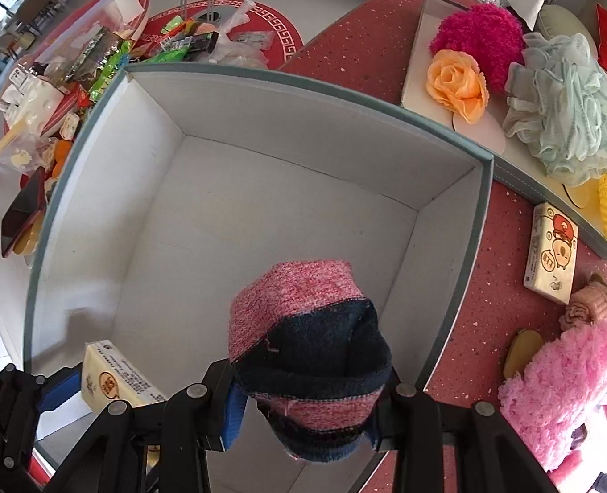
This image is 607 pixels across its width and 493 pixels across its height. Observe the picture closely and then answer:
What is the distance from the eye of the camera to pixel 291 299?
9.0 cm

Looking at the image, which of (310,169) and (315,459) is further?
(310,169)

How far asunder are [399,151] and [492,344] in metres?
0.17

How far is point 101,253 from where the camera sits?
0.16 metres

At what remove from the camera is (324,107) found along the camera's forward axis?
113 millimetres

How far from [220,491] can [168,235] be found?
0.24 m

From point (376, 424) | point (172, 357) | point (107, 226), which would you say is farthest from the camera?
point (172, 357)

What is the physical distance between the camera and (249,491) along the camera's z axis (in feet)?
0.55

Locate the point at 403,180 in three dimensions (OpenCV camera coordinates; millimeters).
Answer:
(60, -40, 153)

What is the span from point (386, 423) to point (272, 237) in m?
0.15

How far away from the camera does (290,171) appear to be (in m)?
0.20

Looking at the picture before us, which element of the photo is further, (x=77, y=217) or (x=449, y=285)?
(x=77, y=217)

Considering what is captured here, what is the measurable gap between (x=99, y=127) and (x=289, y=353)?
16.3 cm

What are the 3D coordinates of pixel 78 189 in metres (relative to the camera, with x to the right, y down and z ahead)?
(-0.135, -0.038, 0.122)

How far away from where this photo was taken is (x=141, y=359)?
7.43 inches

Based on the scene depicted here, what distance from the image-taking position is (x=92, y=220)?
0.14m

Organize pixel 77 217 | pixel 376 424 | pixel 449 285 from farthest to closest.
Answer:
pixel 77 217, pixel 449 285, pixel 376 424

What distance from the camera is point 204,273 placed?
0.19m

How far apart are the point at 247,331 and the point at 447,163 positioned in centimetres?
11.3

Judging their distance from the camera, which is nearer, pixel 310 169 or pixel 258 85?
pixel 258 85

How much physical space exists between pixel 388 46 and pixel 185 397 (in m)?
0.31

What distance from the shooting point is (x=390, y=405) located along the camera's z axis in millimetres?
72

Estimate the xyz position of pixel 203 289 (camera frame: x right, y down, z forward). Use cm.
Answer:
(-7.4, 3.1, 19.3)
